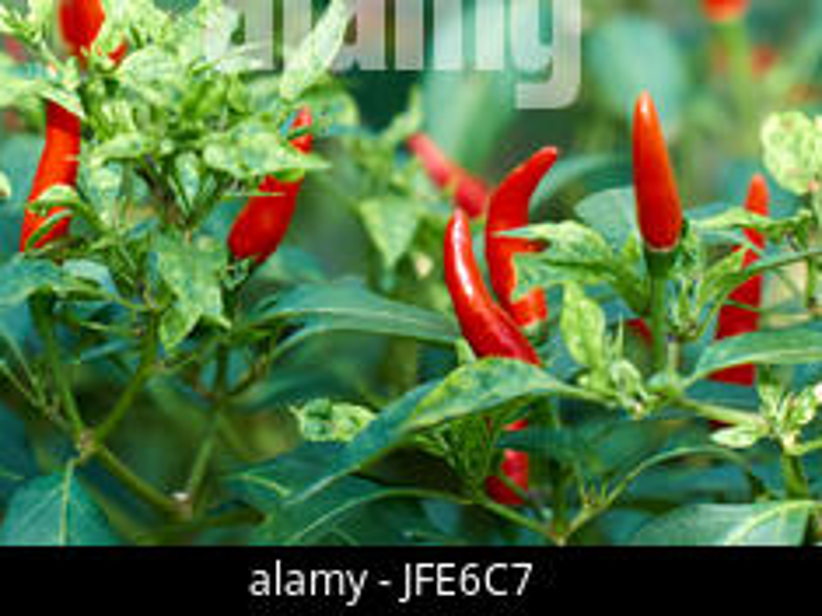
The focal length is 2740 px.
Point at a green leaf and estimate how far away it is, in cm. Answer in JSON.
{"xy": [442, 411], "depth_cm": 50.2}
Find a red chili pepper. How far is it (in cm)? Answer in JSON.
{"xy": [487, 341], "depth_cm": 54.1}
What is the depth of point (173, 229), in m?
0.53
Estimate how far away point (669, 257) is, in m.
0.53
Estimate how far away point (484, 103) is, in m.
0.76
